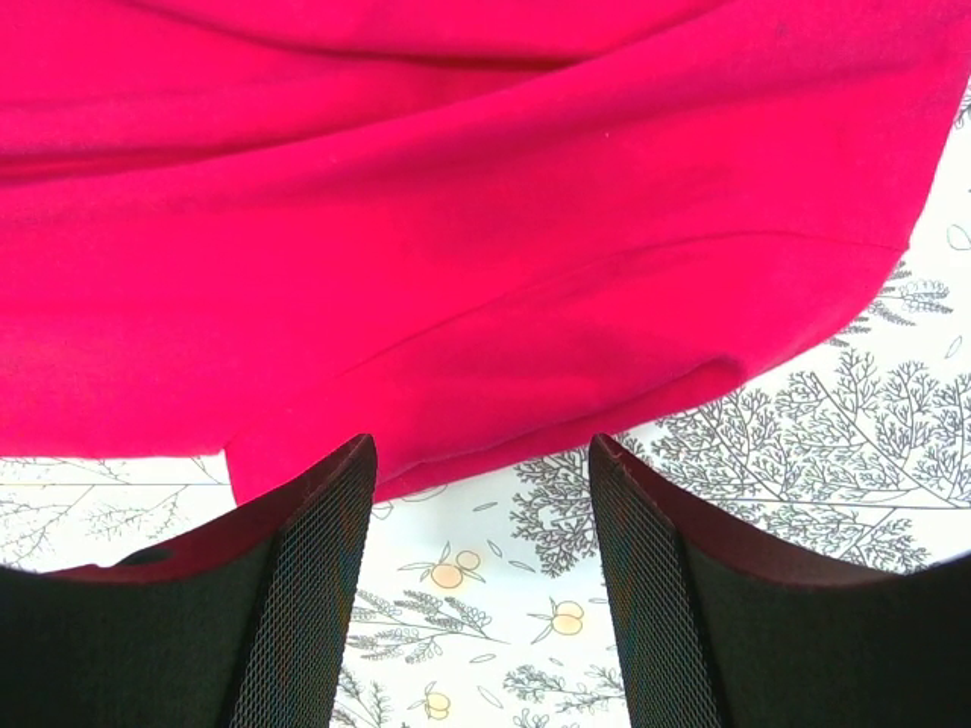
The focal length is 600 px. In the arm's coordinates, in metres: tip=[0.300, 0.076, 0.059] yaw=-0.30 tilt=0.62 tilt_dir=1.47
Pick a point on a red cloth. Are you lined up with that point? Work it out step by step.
Red cloth: at (477, 234)
Spot straight below the gripper: (501, 395)
Gap right in the picture ~ -0.008 m
Gap up in the picture ~ 0.050 m
Picture right, in the arm's axes = (cos(yaw), sin(yaw)) = (cos(-0.30), sin(-0.30)) = (0.955, -0.296)
Picture up, in the arm's axes = (-sin(yaw), cos(yaw)) = (0.296, 0.955)
Move = gap right * picture right + gap up * picture up = -0.008 * (0.955, -0.296) + 0.050 * (0.296, 0.955) = (0.007, 0.050) m
Target = tip + move = (0.300, 0.076) + (0.007, 0.050) = (0.307, 0.126) m
Distance to move = sqrt(0.007**2 + 0.050**2) = 0.050 m
Lined up (within 0.02 m)? 0.050 >= 0.02, so no
